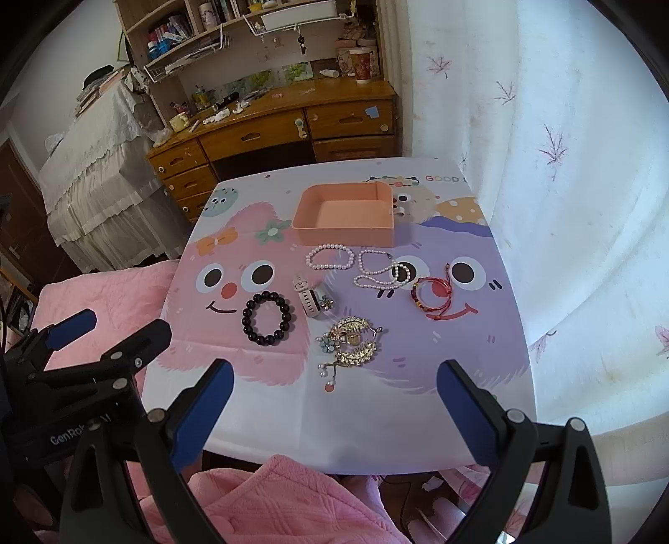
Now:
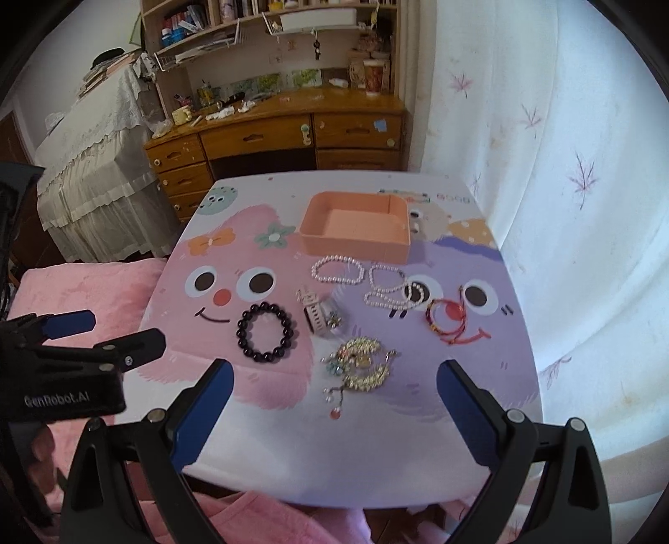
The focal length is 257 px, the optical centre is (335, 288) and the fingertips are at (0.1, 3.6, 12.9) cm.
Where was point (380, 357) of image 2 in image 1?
[369, 334]
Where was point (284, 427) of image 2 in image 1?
[286, 401]
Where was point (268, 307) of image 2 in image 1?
[269, 296]
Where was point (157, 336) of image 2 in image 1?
[162, 328]
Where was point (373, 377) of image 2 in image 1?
[362, 353]
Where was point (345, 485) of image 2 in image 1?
[343, 452]
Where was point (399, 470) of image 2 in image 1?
[387, 438]
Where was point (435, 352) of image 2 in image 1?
[421, 328]
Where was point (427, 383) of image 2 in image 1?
[414, 358]
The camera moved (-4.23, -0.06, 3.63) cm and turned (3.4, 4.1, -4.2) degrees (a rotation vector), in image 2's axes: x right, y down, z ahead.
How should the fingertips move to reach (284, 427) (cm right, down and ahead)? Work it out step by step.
In image 1: (286, 401)
Lens distortion: significant, but it mostly cancels in the depth
With the camera's turn undone = (286, 401) rotated by (-3.4, -4.1, 4.2) degrees = (256, 417)
Disparity in x = 256 - 284 = -28 px
Pixels from centre = 256 - 335 = -79 px
Depth = (focal length * move right - pixels from centre * move ahead) / disparity = (257 * (-4.23) - (-79) * 3.63) / (-28) = (-1087.11 - (-286.77)) / (-28) = -800.34 / (-28) = 28.6 cm
Right of the camera ~ -6.5 cm
Down from the camera ~ 17.5 cm
From the fingertips = (right, down, depth) - fingertips = (-6.5, 17.5, 28.6) - (0.1, 3.6, 12.9) = (-6.6, 13.9, 15.7) cm
If I closed now, would that point be between the fingertips? no
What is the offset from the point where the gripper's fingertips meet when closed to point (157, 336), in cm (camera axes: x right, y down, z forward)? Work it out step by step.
In image 1: (162, 328)
Lens distortion: too large to triangulate
Depth by eye ~ 12.8 cm
Right of the camera ~ -11.0 cm
Down from the camera ~ 2.9 cm
From the fingertips = (right, down, depth) - fingertips = (-11.0, 2.9, 12.8) - (0.1, 3.6, 12.9) = (-11.1, -0.7, -0.1) cm
If I closed now, would that point be between the fingertips? no
